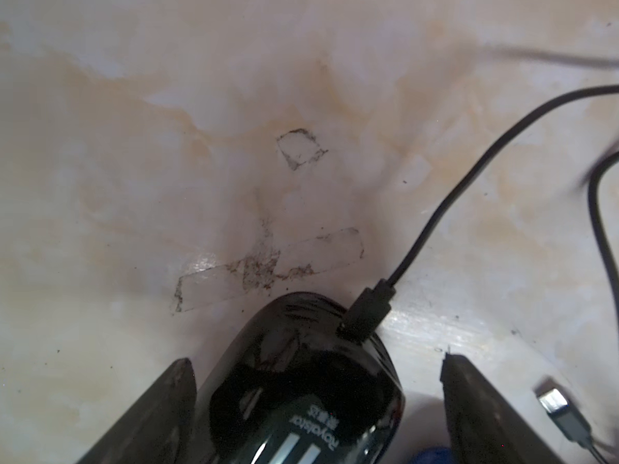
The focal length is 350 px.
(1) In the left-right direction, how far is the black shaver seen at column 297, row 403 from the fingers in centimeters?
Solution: That's 0.4 cm left.
